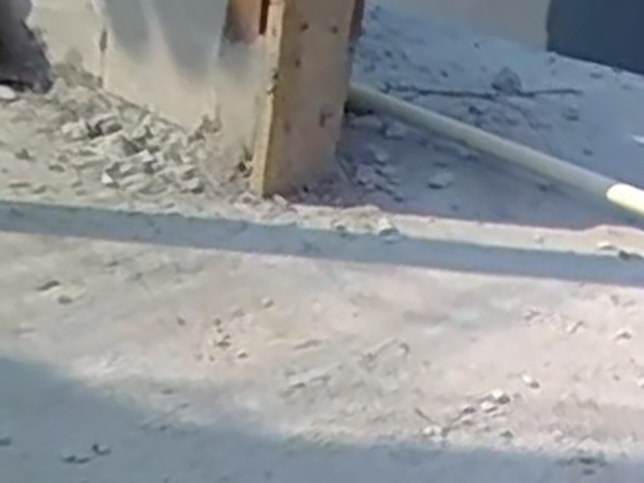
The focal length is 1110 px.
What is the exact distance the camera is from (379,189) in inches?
39.85

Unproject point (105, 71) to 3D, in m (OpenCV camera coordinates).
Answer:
(-0.211, -0.166, 1.091)

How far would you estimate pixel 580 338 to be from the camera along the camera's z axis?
2.575 feet

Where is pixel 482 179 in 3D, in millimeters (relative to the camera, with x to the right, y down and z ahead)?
(156, -60, 1073)

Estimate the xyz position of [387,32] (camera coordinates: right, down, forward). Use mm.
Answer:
(97, -309, 1623)

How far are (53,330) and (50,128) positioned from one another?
1.289ft

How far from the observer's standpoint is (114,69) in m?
1.08

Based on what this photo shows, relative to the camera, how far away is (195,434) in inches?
24.47

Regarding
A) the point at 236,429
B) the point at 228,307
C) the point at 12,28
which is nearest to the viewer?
the point at 236,429

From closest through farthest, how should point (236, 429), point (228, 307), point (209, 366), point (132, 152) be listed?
point (236, 429)
point (209, 366)
point (228, 307)
point (132, 152)

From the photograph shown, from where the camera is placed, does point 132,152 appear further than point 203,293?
Yes

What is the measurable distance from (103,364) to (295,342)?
0.410 feet

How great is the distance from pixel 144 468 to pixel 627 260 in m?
0.50

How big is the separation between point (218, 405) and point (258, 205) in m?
0.31

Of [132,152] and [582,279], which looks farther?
[132,152]

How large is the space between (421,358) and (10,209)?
0.36 meters

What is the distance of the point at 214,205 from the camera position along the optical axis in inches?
36.80

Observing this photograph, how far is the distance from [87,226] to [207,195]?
0.12 metres

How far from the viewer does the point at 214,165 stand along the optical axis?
0.98m

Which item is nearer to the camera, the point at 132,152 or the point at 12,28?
the point at 132,152

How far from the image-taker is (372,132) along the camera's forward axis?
1137 millimetres

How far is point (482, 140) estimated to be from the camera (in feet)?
3.81

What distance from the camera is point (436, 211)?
3.213 feet
